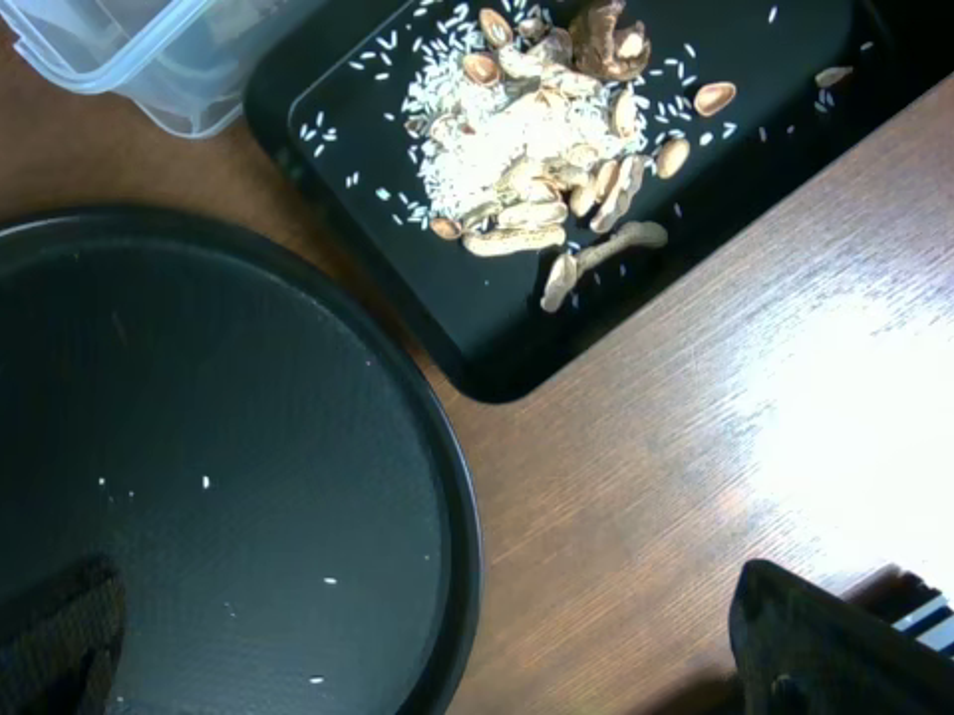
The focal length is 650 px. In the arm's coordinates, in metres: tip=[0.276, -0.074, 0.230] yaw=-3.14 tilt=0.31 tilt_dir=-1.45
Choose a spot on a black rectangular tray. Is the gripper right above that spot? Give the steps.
Black rectangular tray: at (466, 296)
Spot straight below the gripper: (442, 374)
Offset right in the image: about 0.011 m
Offset up in the image: about 0.035 m
Image right, in the arm's axes = (cos(yaw), sin(yaw)) = (cos(-3.14), sin(-3.14)) = (-1.000, -0.002)
Image up, in the arm's axes = (-sin(yaw), cos(yaw)) = (0.002, -1.000)
Move = offset right * image right + offset up * image up = 0.011 * (-1.000, -0.002) + 0.035 * (0.002, -1.000) = (-0.011, -0.035) m
New position = tip + move = (0.276, -0.074) + (-0.011, -0.035) = (0.265, -0.109) m
Distance to move = sqrt((-0.011)^2 + (-0.035)^2) = 0.037 m
Lined up (within 0.02 m)? 0.037 >= 0.02, so no
